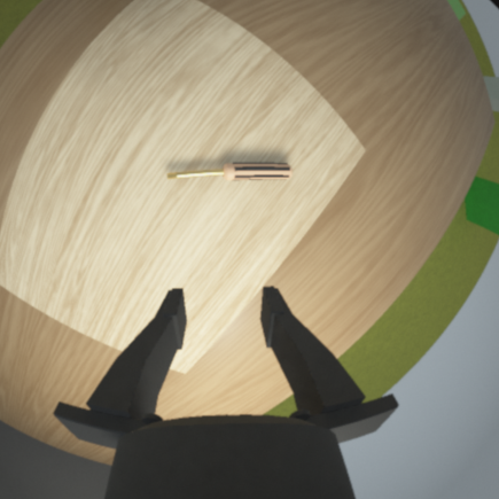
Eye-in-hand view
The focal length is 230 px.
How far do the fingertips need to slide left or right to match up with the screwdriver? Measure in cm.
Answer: 2.1 cm right.
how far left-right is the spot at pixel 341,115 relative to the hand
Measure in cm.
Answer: 15.3 cm right.
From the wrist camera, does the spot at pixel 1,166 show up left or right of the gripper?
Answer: Left.
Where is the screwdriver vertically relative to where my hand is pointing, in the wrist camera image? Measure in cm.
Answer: 6.3 cm up.
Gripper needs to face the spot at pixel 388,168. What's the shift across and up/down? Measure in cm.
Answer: 25.6 cm right; 9.0 cm up.
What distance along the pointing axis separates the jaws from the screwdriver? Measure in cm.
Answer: Around 13.8 cm.
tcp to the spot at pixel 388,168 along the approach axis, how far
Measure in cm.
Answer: Around 20.1 cm.
